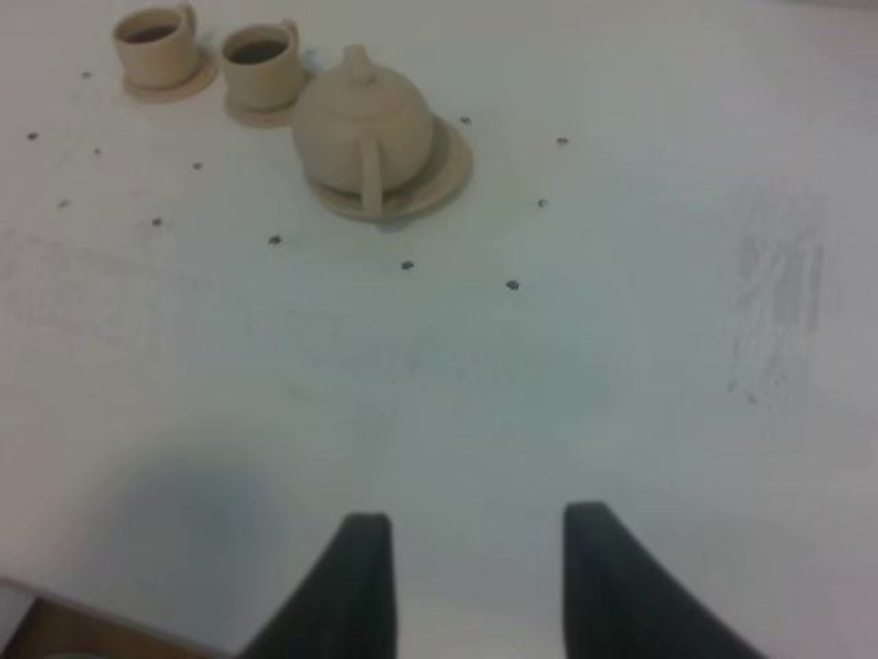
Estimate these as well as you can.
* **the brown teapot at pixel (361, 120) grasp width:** 3.3 in
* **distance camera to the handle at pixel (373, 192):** 19.5 in
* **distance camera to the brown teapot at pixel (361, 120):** 19.1 in
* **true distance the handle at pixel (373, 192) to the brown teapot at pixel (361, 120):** 1.7 in
